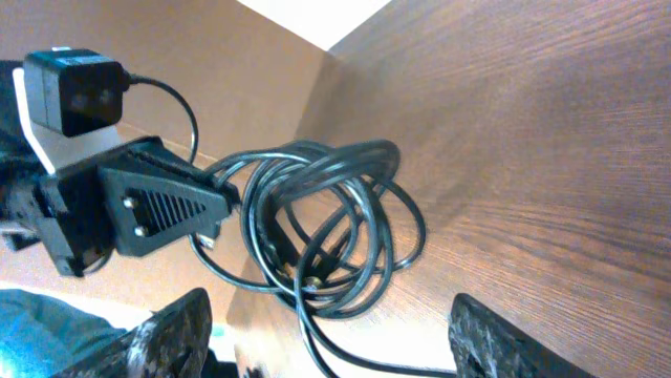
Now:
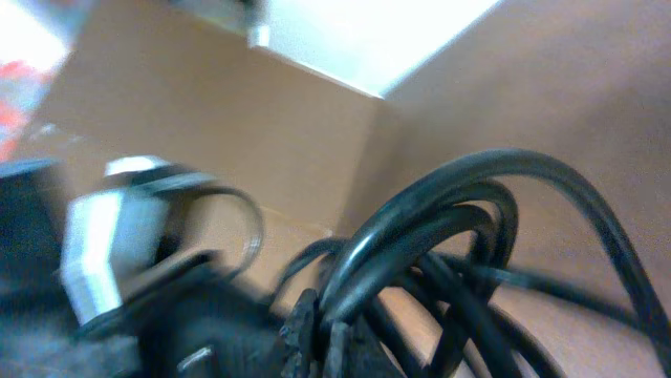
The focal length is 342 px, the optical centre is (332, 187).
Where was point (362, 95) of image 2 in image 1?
[310, 49]
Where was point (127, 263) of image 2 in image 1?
moved
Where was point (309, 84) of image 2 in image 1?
[256, 33]
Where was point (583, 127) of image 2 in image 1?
[496, 90]
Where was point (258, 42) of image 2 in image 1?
out of view
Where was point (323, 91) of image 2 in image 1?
[270, 42]
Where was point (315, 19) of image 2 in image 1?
out of view
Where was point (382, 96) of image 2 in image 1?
[330, 52]
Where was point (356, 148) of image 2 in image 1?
[302, 104]
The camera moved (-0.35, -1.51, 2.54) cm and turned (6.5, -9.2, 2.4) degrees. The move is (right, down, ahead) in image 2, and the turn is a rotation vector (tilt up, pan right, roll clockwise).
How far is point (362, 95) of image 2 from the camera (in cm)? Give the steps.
Same point in image 1: (310, 49)
Lens distortion: small
With the camera's turn undone = (310, 49) rotated by (-6.5, 9.2, -2.4) degrees = (360, 92)
Shift in y = 92 - 95 = -3 px, too small to triangulate
Depth: about 98.8 cm
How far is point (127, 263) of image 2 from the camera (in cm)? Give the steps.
Same point in image 1: it moved, so can't triangulate
Depth: about 16.2 cm
